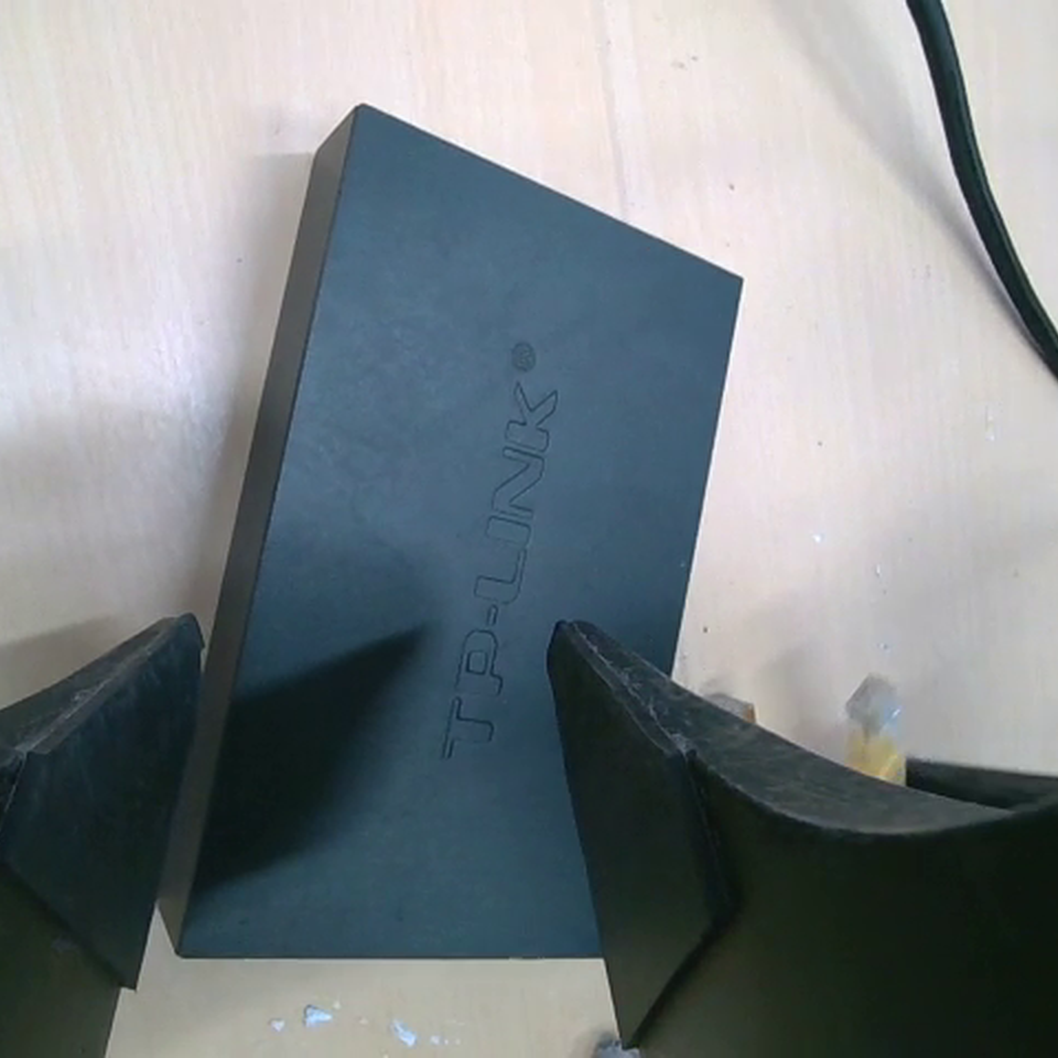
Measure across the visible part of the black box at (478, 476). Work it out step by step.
Actual span ≈ 15.2 cm
Endpoints: (376, 955), (540, 188)
Span in pixels = √((540 − 376)² + (955 − 188)²) = 784 px
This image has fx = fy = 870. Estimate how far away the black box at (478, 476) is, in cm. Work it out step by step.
Depth = focal length × actual span ÷ span in pixels = 870 × 15.2 ÷ 784 = 16.9 cm
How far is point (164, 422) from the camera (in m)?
0.17
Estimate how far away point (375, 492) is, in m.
0.16
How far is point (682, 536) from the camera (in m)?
0.19
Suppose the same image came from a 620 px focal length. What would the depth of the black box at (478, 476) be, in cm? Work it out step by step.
Depth = focal length × actual span ÷ span in pixels = 620 × 15.2 ÷ 784 = 12.0 cm
